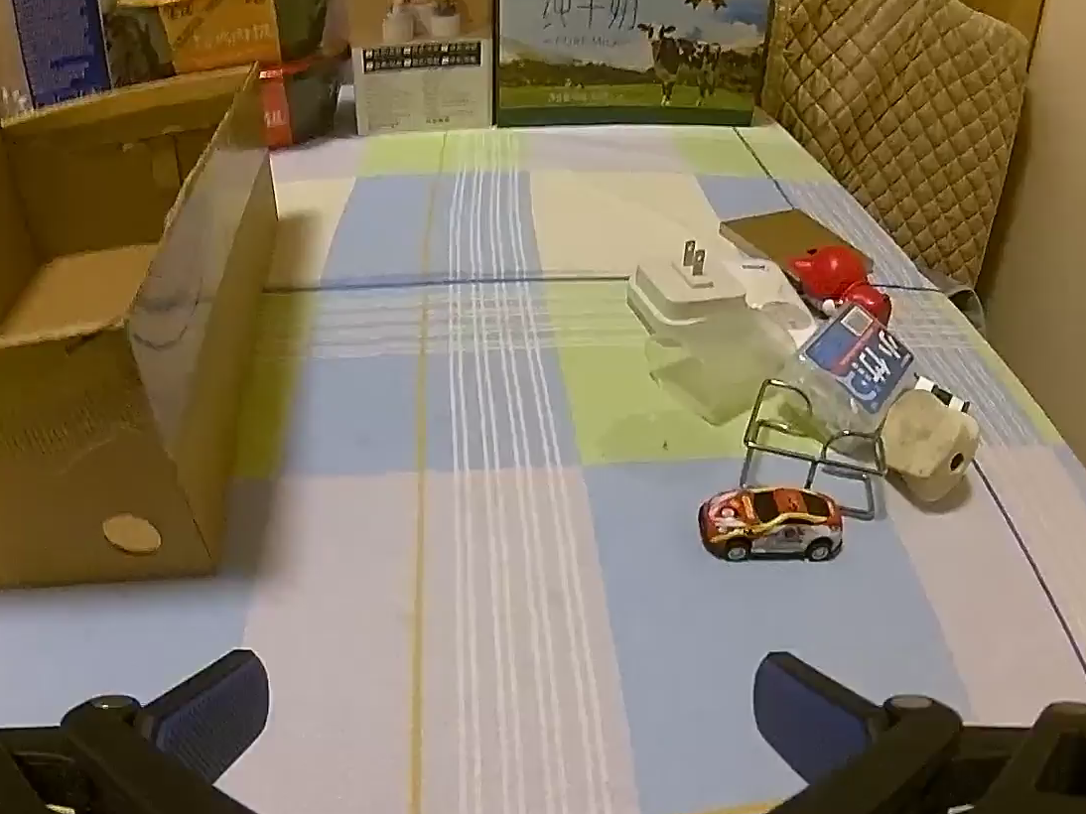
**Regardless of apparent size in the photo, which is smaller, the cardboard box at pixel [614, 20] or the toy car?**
The toy car.

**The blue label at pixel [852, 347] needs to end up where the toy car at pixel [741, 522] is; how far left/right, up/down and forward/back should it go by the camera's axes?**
Left: 0.083 metres, down: 0.087 metres, back: 0.057 metres.

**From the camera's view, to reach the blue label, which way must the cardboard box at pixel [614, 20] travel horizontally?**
Right.

